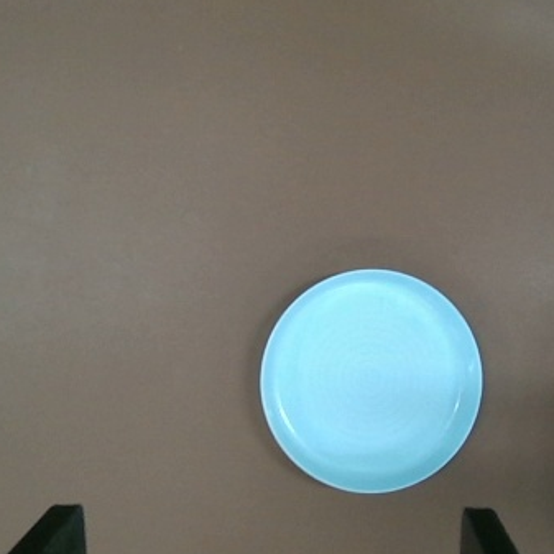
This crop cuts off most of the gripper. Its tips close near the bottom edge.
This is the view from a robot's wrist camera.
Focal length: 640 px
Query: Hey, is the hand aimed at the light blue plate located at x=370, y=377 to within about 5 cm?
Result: No.
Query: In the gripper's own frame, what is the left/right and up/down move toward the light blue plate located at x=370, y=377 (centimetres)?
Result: Go 5.9 cm right and 3.5 cm down.
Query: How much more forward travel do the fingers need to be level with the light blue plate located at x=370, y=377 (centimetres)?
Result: It's 38.0 cm.
